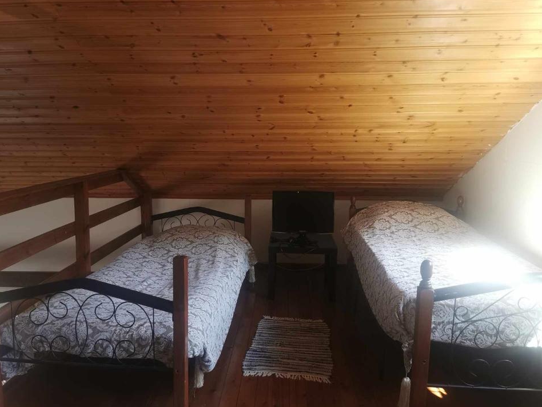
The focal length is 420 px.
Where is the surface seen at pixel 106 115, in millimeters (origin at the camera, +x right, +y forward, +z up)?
(-1311, 3319, 699)

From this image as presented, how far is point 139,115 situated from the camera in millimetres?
3320

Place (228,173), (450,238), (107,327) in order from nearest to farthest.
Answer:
(107,327) → (450,238) → (228,173)

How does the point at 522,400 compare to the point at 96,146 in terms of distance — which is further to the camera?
the point at 96,146

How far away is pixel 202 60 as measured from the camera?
2739 millimetres

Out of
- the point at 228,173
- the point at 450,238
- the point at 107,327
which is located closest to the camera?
the point at 107,327

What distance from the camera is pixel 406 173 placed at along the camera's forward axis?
13.9 ft

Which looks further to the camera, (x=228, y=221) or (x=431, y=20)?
(x=228, y=221)

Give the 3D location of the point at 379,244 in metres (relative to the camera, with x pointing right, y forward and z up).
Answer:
(0.87, 3.37, -0.32)

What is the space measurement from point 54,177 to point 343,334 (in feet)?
10.6

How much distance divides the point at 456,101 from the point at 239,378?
247 centimetres

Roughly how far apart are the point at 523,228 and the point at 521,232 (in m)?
0.04

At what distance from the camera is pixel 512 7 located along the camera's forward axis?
92.0 inches

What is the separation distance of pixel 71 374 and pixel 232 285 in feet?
3.82

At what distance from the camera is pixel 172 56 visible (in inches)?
107

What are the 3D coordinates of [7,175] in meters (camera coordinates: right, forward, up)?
(-2.72, 4.28, 0.29)

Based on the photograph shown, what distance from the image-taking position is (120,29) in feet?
8.21

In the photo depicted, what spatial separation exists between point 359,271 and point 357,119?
1.21 m

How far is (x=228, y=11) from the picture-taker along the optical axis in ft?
7.73

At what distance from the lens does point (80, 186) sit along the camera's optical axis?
3.33 metres

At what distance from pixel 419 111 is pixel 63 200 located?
12.7 ft

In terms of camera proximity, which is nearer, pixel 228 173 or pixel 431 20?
pixel 431 20

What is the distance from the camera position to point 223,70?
281cm
